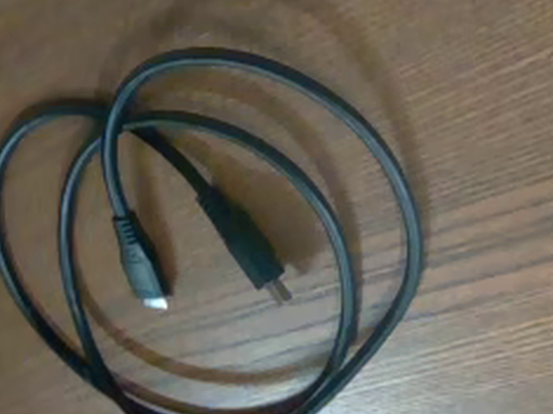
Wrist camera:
Of point (549, 269) and point (50, 224), the camera is farther from point (50, 224).
The estimated depth of point (137, 187) from the camera is 31.8 cm.
Measured point to point, point (549, 269) and point (394, 71) are 8.4 cm apart.
In camera coordinates, point (514, 382) has a depth of 27.2 cm.
